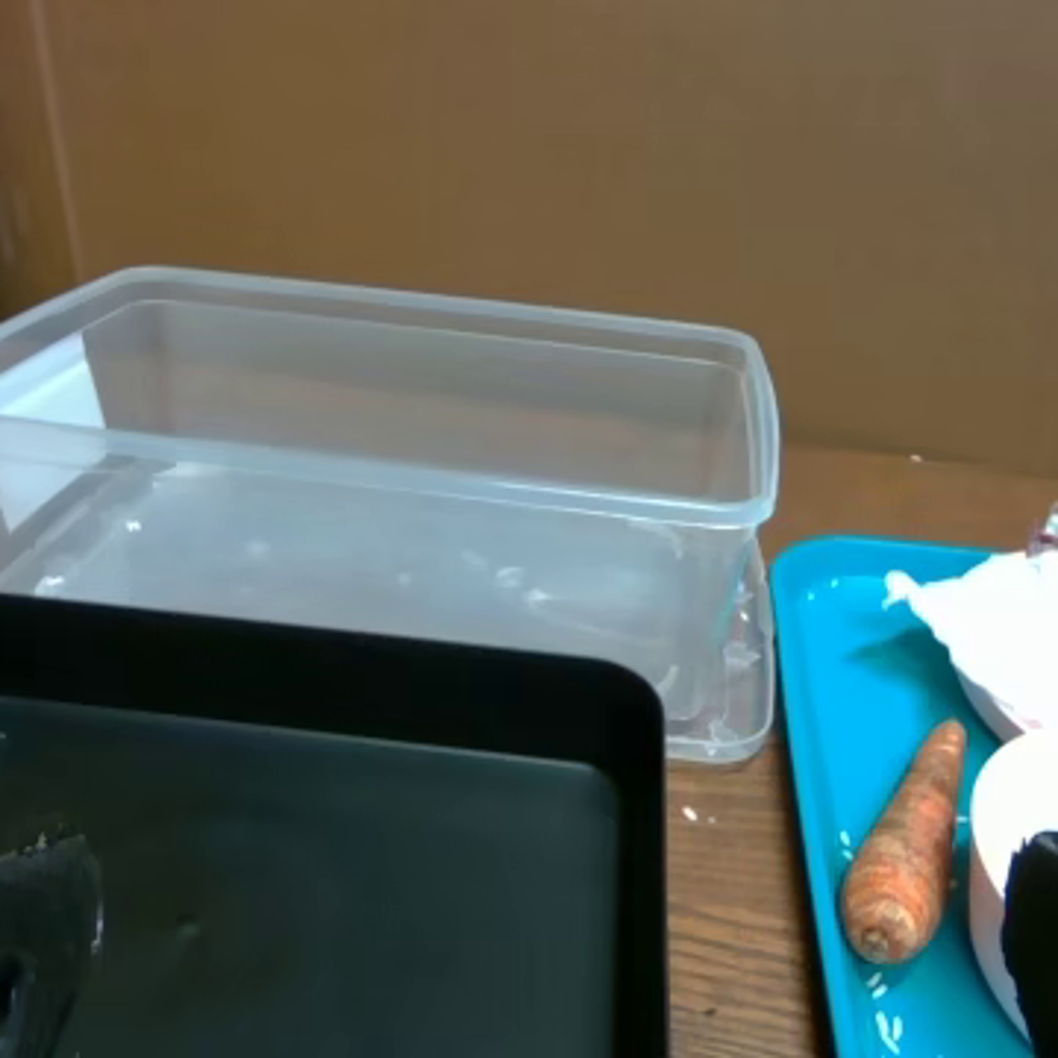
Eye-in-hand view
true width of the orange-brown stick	2 cm
